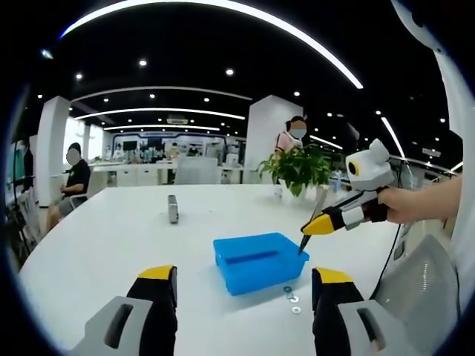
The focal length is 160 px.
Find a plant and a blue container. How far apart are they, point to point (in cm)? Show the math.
Plant: pixel (302, 167), depth ≈ 71.0 cm
Blue container: pixel (256, 262), depth ≈ 32.6 cm
Difference across the image ≈ 37.1 cm
Depth difference = 71.0 - 32.6 = 38.4 cm
Total distance = sqrt(difference across the image^2 + depth difference^2) = sqrt(37.1^2 + 38.4^2) = 53.4 cm
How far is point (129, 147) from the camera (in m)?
3.852
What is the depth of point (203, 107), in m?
4.185
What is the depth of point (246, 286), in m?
0.228
